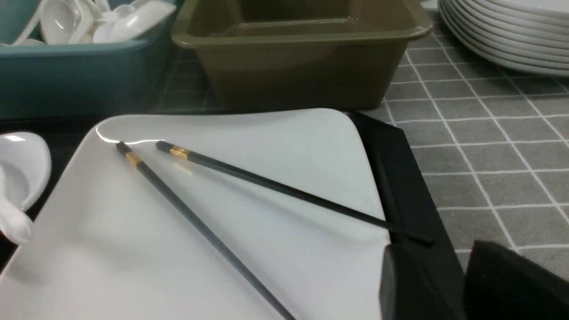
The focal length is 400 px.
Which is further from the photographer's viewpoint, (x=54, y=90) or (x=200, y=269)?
(x=54, y=90)

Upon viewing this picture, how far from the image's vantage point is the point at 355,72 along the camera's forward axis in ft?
1.19

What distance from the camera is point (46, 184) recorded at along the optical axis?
302 mm

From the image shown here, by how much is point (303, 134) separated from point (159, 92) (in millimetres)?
186

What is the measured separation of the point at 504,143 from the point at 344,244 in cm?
18.6

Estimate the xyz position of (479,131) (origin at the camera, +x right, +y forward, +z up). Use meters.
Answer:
(0.168, 0.365, 0.032)

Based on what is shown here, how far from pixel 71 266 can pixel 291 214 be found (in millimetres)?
148

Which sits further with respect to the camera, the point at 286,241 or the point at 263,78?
the point at 263,78

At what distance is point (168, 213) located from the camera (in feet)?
0.96

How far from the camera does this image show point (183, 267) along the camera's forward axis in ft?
0.85

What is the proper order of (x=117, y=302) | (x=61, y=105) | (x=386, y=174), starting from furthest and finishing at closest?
(x=61, y=105) > (x=386, y=174) > (x=117, y=302)

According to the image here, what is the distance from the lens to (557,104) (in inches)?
15.35

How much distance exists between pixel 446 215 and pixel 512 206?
49 millimetres

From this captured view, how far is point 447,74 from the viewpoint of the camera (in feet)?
1.45

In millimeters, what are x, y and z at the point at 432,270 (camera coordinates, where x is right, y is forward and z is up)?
(80, 232, -59)

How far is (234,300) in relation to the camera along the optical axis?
23.9 centimetres

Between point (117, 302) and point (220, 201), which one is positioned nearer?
point (117, 302)

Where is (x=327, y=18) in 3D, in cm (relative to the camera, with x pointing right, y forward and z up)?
(5.0, 57.4, 21.1)

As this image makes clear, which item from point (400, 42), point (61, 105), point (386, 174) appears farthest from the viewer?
point (61, 105)

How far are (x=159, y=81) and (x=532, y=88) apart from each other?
39.1cm

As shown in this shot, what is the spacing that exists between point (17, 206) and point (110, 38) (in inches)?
6.24

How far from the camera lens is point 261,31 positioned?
0.56 m

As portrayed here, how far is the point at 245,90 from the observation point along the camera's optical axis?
0.38 meters
